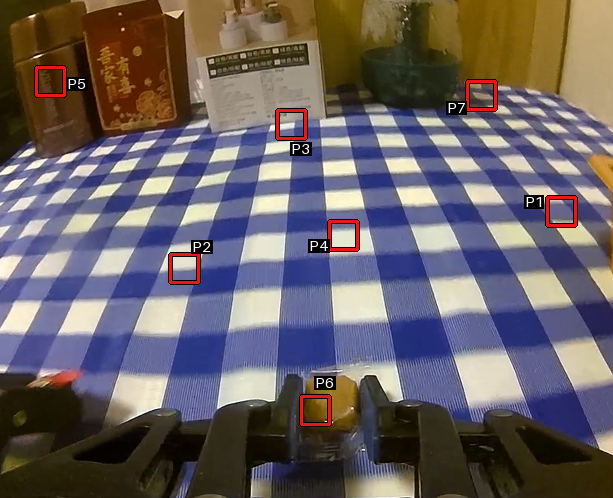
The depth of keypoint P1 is 27.6 cm.
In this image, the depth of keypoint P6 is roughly 11.7 cm.
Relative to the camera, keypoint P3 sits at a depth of 44.3 cm.
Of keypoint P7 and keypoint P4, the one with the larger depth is keypoint P7.
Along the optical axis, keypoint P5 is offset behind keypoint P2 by 16.5 cm.
